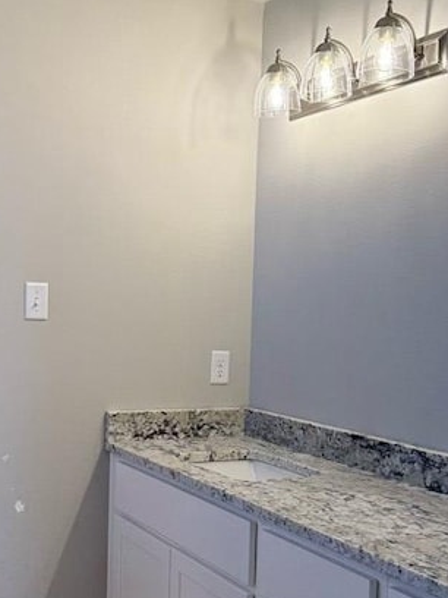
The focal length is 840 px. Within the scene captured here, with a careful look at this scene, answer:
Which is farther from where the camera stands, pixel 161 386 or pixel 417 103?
pixel 161 386

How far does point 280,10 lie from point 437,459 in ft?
5.28

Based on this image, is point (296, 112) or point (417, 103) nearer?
point (417, 103)

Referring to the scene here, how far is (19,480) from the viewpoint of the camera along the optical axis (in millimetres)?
2581

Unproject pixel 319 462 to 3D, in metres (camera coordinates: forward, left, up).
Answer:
(2.50, -0.29, -0.49)

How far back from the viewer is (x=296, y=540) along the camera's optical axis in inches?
69.0

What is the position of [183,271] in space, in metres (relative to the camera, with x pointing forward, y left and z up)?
(2.87, 0.14, 0.09)

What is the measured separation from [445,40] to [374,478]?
3.76 feet

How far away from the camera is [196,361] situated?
9.49 ft

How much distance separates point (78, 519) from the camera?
268 cm

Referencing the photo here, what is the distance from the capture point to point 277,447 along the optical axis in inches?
106

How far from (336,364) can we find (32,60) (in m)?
1.31

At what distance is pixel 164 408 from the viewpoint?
284cm

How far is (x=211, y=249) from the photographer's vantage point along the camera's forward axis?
2923 mm

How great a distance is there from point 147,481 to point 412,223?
3.42 feet

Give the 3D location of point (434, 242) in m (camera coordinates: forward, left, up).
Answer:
(2.22, -0.54, 0.14)

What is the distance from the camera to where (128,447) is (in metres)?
2.59

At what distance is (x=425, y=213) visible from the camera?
2.25m

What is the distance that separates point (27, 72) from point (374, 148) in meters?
1.07

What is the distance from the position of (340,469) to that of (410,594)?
0.94 metres

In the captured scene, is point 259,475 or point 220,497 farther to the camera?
point 259,475
